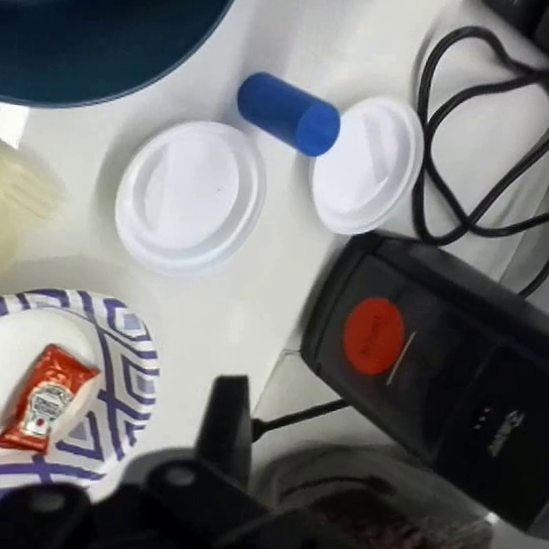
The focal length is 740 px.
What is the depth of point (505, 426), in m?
0.428
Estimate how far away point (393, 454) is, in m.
0.676
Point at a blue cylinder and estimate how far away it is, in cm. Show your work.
Location: (288, 111)
Endpoints: (274, 137), (302, 90)
Apparent size = sqrt((302 - 274)^2 + (137 - 90)^2) = 55 px
Physical size: about 2.8 cm
Depth = focal length * physical size / apparent size = 740 * 2.8 / 55 = 37.7 cm
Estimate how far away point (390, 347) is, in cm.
48.6
